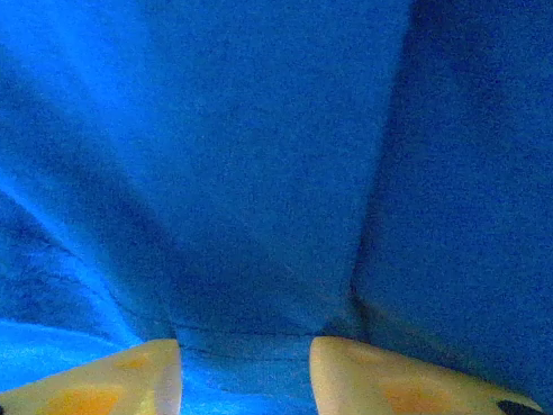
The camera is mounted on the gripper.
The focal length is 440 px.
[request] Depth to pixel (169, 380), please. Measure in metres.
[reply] 0.080
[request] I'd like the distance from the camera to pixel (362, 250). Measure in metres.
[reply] 0.078
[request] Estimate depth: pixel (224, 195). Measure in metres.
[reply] 0.076
